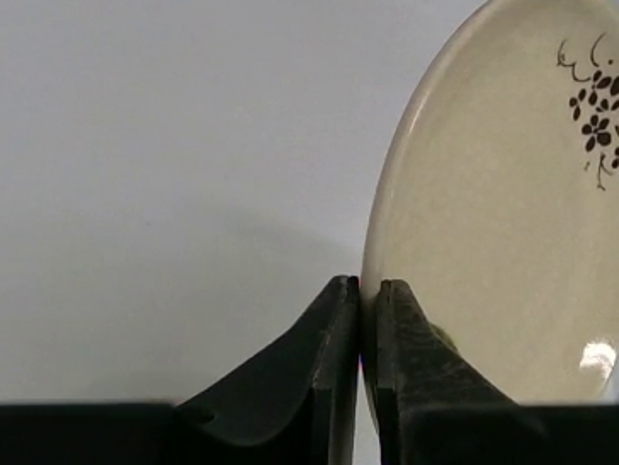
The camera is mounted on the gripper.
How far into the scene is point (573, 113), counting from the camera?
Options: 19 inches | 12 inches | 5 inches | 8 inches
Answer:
8 inches
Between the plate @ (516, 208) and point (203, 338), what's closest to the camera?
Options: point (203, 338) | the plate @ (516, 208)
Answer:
the plate @ (516, 208)
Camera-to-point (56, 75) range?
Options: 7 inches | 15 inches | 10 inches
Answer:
15 inches
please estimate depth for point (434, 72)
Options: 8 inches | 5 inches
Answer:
5 inches
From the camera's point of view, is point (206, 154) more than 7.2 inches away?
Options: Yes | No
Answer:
Yes
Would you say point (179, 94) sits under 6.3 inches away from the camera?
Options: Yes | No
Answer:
No
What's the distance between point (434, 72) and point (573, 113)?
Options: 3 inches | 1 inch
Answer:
3 inches
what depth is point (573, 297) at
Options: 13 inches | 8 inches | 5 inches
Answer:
8 inches
